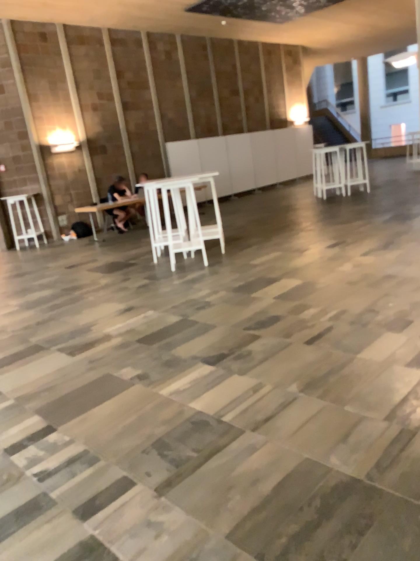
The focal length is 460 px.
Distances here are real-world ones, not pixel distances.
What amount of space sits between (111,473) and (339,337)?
1.91 meters

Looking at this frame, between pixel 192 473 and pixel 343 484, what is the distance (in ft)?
2.26

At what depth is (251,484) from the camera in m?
2.06

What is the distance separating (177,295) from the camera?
193 inches

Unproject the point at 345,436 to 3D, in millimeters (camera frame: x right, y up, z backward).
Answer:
(679, -802, -2297)

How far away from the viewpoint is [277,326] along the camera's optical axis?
12.4 feet

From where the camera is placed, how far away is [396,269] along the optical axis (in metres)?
4.71

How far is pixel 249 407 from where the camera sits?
2.67 metres

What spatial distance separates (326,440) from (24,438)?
172cm

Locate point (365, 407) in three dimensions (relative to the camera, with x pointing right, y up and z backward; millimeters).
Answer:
(845, -719, -2500)

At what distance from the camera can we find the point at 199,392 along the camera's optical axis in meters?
2.93

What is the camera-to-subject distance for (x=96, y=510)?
2.05m

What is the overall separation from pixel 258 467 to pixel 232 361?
1.16 metres

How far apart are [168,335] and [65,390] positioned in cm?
101

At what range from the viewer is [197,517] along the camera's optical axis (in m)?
1.93

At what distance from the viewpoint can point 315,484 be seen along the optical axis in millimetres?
2012

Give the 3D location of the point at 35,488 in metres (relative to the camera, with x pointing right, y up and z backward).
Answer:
(-0.85, -1.04, -2.25)

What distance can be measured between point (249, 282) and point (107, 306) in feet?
5.04

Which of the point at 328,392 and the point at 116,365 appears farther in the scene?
the point at 116,365
